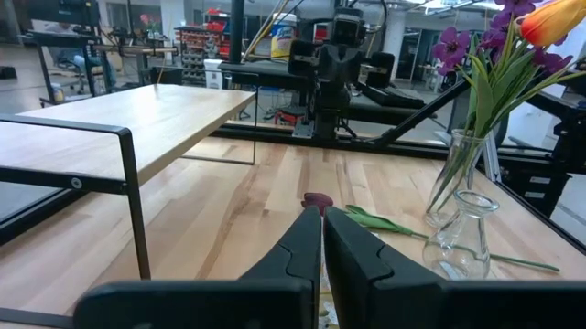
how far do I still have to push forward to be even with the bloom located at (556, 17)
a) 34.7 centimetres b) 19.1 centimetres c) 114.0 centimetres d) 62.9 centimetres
b
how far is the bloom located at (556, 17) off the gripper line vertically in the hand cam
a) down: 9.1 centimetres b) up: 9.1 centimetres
b
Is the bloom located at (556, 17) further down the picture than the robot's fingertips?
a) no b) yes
a
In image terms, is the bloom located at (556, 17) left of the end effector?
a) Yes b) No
b
